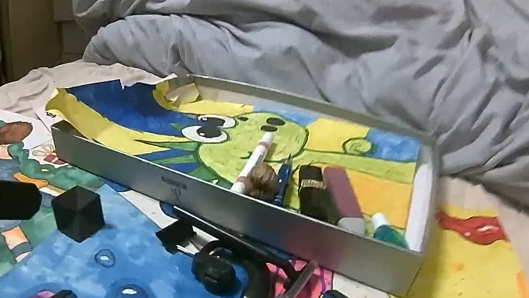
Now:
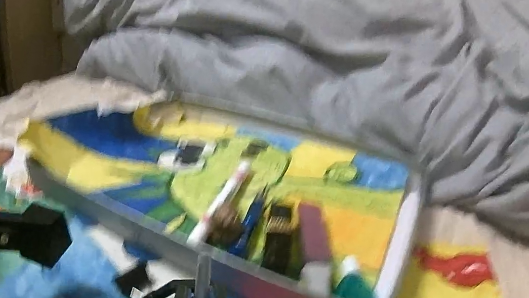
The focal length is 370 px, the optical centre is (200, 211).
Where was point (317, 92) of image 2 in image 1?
[330, 71]
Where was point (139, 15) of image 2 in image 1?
[149, 1]
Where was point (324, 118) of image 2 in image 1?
[339, 96]
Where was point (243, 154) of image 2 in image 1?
[264, 128]
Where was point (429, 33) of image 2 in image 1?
[433, 20]
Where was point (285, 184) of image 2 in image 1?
[306, 155]
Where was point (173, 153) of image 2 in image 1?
[194, 127]
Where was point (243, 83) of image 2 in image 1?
[259, 63]
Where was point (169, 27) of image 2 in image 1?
[179, 13]
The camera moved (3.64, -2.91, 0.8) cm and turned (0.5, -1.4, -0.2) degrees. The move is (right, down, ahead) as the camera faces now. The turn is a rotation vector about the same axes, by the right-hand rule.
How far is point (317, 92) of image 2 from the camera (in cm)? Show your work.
Same point in image 1: (330, 71)
Lens distortion: too large to triangulate
Depth ~ 42.3 cm
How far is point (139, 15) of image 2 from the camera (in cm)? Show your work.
Same point in image 1: (149, 1)
Lens distortion: too large to triangulate
Depth ~ 64.2 cm
